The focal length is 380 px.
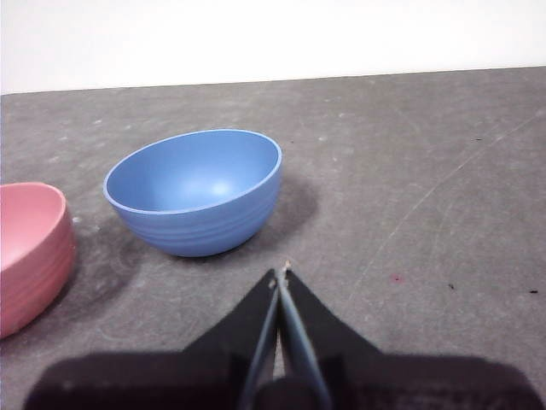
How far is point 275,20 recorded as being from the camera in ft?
2.35

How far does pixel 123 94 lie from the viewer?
796mm

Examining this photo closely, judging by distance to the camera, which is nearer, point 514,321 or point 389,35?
point 514,321

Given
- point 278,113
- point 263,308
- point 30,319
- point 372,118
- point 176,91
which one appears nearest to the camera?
point 263,308

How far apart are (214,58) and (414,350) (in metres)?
0.69

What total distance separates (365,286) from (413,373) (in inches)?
9.39

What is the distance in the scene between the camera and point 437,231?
328 millimetres

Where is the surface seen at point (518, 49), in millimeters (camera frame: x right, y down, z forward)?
(411, -265, 664)

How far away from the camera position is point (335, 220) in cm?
35.7

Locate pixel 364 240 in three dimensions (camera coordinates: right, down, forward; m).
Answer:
(0.073, 0.031, 0.330)

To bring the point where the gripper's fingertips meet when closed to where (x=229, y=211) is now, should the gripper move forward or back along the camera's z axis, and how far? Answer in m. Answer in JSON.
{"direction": "forward", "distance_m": 0.139}

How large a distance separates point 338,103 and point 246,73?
0.820 feet

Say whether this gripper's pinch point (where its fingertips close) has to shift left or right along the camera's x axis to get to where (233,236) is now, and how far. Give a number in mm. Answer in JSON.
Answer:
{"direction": "left", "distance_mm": 36}

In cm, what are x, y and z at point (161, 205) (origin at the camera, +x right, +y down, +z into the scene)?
(-11.3, 0.2, 36.9)

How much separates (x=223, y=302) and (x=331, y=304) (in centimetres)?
8.0

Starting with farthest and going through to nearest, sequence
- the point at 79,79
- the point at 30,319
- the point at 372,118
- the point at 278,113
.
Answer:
the point at 79,79
the point at 278,113
the point at 372,118
the point at 30,319

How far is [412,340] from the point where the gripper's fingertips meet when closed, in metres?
0.15

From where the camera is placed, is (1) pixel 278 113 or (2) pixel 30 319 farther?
(1) pixel 278 113

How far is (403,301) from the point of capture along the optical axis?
0.27 meters

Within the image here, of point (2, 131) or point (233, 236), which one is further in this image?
point (2, 131)

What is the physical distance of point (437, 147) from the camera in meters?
0.45

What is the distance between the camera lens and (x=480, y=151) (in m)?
0.43

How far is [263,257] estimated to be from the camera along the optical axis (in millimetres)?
326

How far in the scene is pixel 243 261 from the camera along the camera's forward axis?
0.33 m

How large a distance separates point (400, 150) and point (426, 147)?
0.102 ft

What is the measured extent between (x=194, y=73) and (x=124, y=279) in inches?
23.00

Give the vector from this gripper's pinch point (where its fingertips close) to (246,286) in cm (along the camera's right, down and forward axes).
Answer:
(-2.6, 3.9, 16.6)
